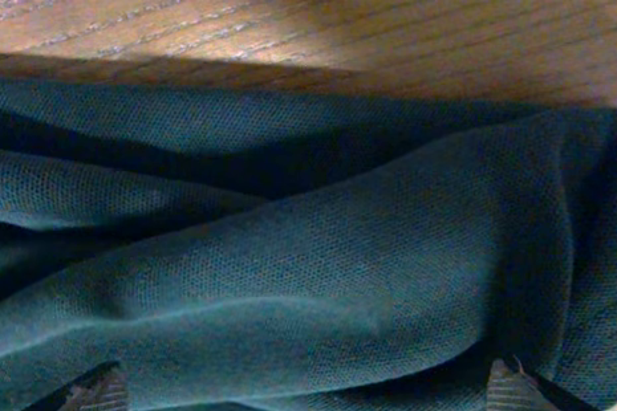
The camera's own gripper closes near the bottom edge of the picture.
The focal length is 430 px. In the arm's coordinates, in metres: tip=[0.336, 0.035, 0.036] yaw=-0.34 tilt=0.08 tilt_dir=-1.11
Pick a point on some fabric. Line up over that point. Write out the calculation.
Fabric: at (297, 249)
Spot straight below the gripper: (298, 319)
Gap right in the image ≈ 0.000 m
Gap up in the image ≈ 0.024 m
Image right, in the arm's axes = (cos(yaw), sin(yaw)) = (cos(-0.34), sin(-0.34)) = (0.943, -0.333)
Image up, in the arm's axes = (-sin(yaw), cos(yaw)) = (0.333, 0.943)
Move = gap right × image right + gap up × image up = 0.000 × (0.943, -0.333) + 0.024 × (0.333, 0.943) = (0.008, 0.023) m
New position = tip + move = (0.336, 0.035) + (0.008, 0.023) = (0.344, 0.058) m
Length of the move = √(0.008² + 0.023²) = 0.024 m
Lined up already (within 0.02 m)? 0.024 ≥ 0.02, so no
